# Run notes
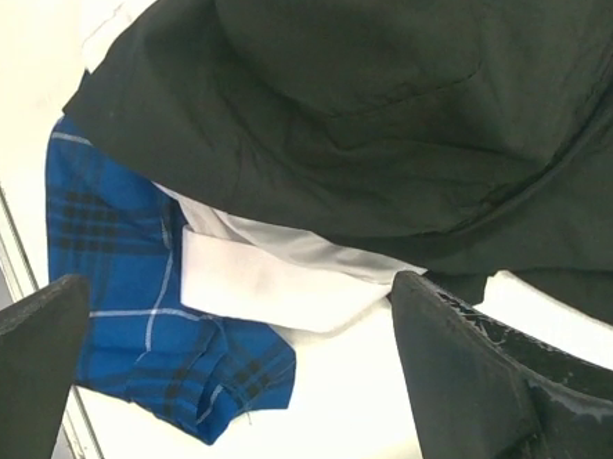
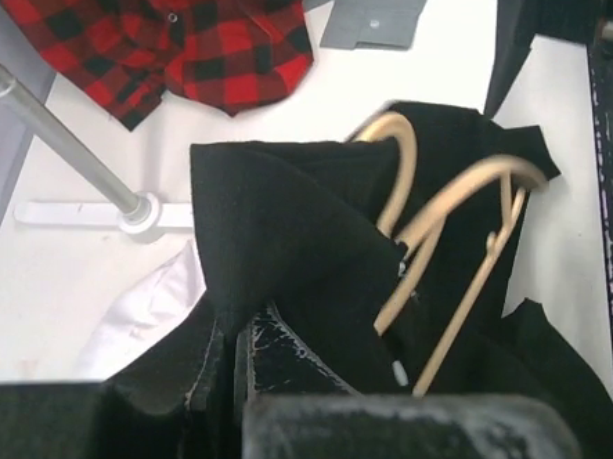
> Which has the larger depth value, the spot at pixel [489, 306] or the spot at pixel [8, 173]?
The spot at pixel [8, 173]
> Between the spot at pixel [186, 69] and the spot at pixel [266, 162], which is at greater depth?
The spot at pixel [186, 69]
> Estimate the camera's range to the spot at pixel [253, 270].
11.6 cm
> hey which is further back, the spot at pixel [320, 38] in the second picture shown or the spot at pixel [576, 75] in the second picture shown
The spot at pixel [320, 38] in the second picture shown
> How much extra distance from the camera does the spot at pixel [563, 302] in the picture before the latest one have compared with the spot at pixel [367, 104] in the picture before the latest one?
12.0 cm
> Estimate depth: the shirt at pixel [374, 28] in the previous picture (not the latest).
19.9 cm
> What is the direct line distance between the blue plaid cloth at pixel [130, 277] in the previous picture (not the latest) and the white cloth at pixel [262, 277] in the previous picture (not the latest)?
9.7 cm
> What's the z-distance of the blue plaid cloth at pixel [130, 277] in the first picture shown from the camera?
35.1 cm
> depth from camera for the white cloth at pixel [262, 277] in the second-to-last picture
31.5 cm
